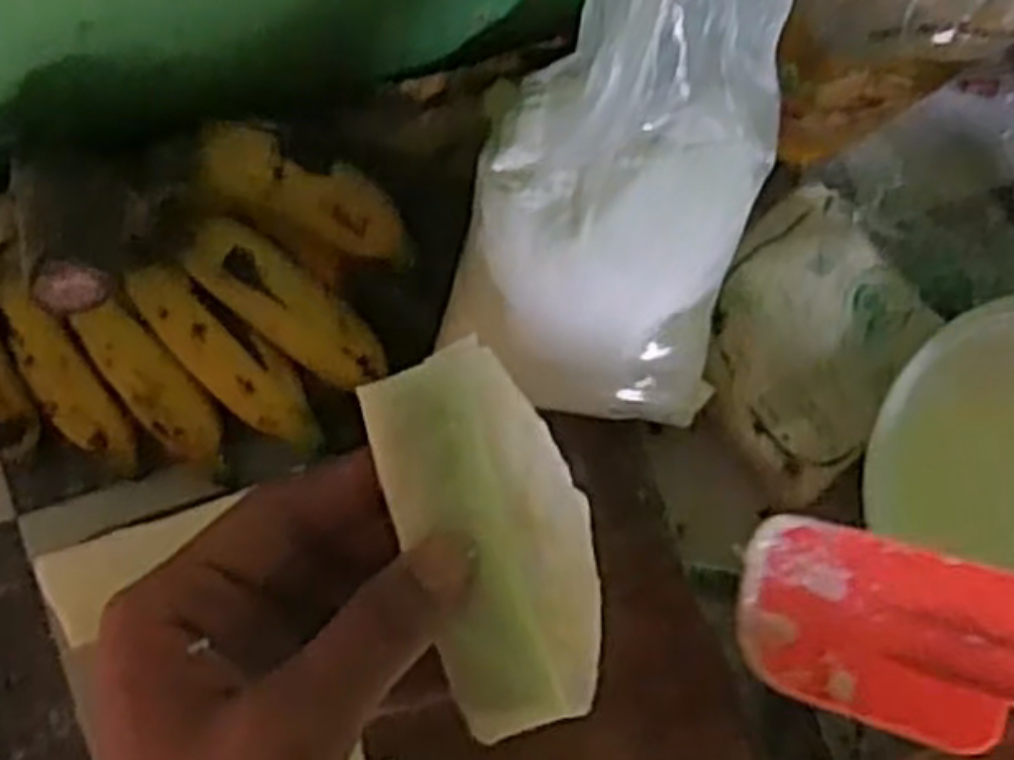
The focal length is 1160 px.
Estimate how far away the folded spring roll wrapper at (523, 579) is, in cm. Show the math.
Edges: (433, 352), (562, 722)
True size ≈ 10.4 cm
Apparent size = sqrt((562 - 433)^2 + (722 - 352)^2) = 392 px
Depth = focal length * true size / apparent size = 1160 * 10.4 / 392 = 30.8 cm
